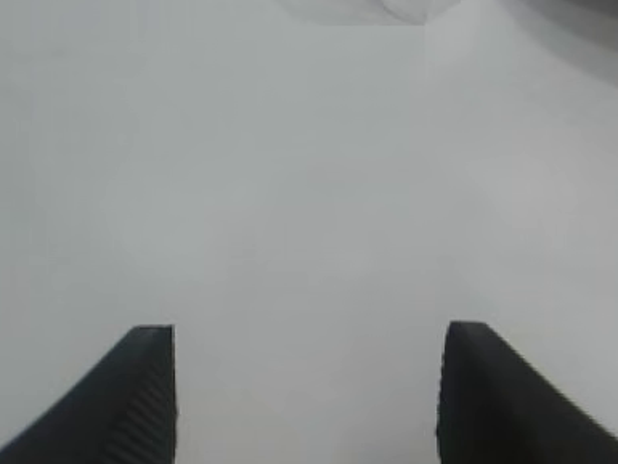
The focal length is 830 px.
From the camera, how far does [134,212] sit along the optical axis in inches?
15.60

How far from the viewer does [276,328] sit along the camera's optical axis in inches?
14.61

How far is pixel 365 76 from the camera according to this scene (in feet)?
1.421

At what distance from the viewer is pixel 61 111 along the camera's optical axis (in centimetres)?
42.1

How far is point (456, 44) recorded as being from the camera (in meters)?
0.443

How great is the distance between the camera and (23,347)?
0.366 meters

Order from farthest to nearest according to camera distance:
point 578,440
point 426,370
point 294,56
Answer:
point 294,56, point 426,370, point 578,440

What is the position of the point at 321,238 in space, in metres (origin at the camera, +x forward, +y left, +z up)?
(0.391, -0.006, -0.003)

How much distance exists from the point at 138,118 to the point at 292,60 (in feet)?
0.283

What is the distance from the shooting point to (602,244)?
1.289 feet

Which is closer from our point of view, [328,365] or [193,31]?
[328,365]

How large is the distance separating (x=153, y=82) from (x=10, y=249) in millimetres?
112

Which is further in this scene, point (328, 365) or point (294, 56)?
point (294, 56)

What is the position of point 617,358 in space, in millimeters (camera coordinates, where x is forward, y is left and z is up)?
(367, -135, -55)

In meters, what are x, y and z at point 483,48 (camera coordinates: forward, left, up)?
(0.442, -0.094, 0.099)

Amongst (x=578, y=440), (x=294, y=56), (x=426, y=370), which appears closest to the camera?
(x=578, y=440)

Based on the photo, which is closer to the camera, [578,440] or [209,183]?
[578,440]

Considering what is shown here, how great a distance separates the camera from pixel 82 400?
97 millimetres

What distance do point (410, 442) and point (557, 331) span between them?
3.30 inches

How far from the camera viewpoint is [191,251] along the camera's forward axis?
38.7 centimetres

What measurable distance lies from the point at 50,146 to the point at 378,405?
0.203 meters

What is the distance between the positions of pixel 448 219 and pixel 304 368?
100 millimetres

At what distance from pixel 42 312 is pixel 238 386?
0.094 metres
